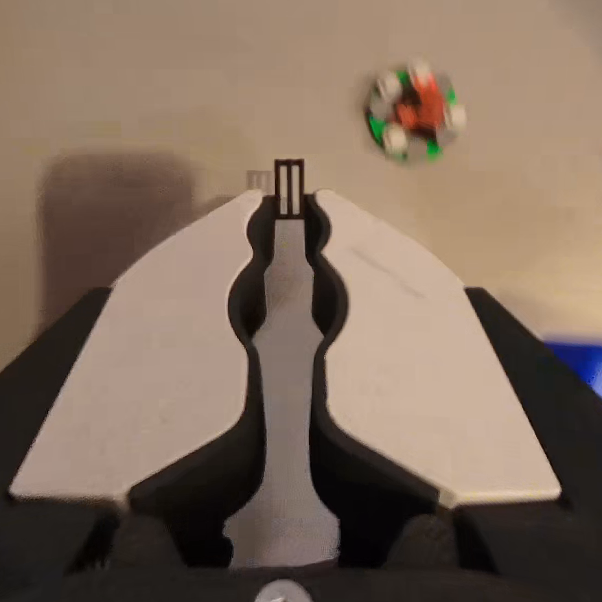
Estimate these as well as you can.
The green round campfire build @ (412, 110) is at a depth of 18 cm.
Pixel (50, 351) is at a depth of 8 cm.
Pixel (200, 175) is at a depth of 18 cm.
